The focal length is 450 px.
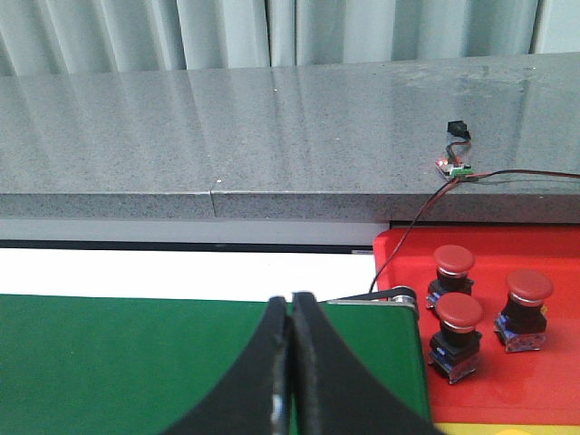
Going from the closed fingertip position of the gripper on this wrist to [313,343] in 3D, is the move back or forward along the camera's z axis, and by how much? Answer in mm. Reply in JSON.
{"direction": "back", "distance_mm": 29}

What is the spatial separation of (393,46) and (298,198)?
0.67m

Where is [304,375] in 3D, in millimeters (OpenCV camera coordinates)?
(3, 31, 82)

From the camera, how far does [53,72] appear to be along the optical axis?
121.3 centimetres

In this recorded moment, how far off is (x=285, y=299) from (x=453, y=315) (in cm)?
29.7

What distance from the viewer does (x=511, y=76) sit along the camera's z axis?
858 millimetres

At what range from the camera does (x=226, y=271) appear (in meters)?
0.57

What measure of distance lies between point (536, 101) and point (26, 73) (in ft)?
3.91

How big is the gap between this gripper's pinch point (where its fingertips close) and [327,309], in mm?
287

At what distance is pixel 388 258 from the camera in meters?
0.49

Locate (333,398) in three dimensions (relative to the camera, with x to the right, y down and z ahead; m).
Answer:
(0.007, 0.029, 0.069)

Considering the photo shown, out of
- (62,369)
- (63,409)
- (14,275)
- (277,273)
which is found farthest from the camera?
(14,275)

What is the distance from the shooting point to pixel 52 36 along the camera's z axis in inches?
45.08

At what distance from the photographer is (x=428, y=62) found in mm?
1001

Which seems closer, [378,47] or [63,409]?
[63,409]

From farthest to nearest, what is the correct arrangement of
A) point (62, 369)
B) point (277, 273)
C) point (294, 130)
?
1. point (294, 130)
2. point (277, 273)
3. point (62, 369)

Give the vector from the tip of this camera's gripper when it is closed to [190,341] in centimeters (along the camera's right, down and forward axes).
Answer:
(-8.5, 8.1, 26.2)

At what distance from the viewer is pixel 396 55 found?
106.2 centimetres

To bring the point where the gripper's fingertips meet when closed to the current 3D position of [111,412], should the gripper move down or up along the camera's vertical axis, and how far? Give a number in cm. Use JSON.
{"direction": "down", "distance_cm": 11.7}

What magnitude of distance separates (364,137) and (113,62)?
80.2 centimetres

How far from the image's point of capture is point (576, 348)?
422mm

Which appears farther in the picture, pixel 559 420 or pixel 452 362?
pixel 452 362

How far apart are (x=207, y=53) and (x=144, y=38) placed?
165 mm

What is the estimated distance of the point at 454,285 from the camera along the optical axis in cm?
43.5

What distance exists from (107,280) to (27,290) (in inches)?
3.89

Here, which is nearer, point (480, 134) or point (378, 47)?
point (480, 134)

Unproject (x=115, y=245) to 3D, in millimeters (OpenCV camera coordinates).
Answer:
(-243, 54, 633)
